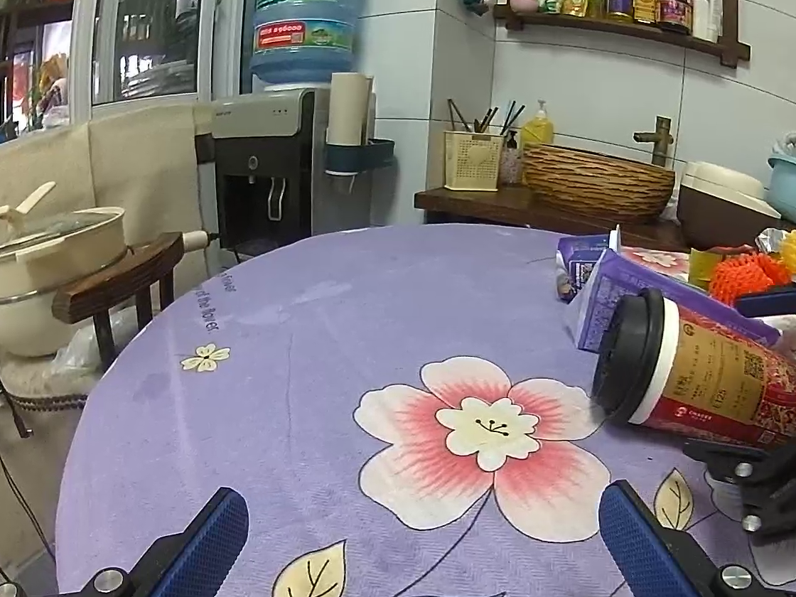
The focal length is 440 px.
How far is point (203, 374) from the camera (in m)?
0.285
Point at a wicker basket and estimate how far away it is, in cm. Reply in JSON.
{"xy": [602, 187], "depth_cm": 80.7}
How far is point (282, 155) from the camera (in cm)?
84.4
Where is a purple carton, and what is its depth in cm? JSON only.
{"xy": [614, 276], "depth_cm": 29.0}
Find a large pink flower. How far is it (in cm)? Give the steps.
Position in the image: (472, 433)
Opposite edges: (374, 436), (593, 456)
Span in the image = √((593 - 374)² + (456 - 436)²) = 220 px
True span ≈ 12.9 cm
Depth = focal length · true span / span in the image = 440 · 12.9 / 220 = 25.8 cm
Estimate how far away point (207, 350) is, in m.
0.314
